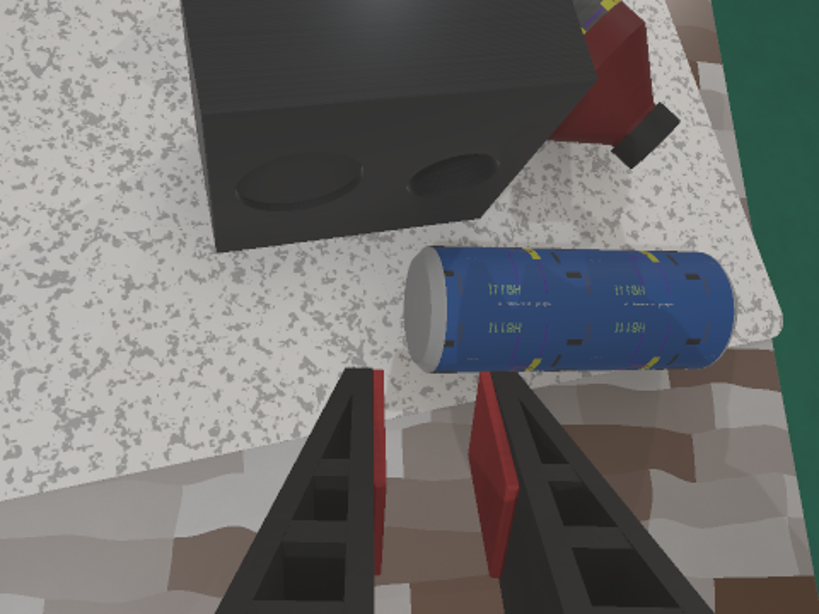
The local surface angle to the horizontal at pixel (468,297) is 5 deg.
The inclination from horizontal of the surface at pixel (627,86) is 41 deg.
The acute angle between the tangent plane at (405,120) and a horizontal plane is 90 deg.
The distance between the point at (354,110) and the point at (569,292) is 4.6 inches.
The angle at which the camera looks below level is 69 deg.
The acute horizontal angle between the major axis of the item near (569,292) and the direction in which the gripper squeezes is 4 deg.
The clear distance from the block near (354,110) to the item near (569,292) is 0.8 inches.
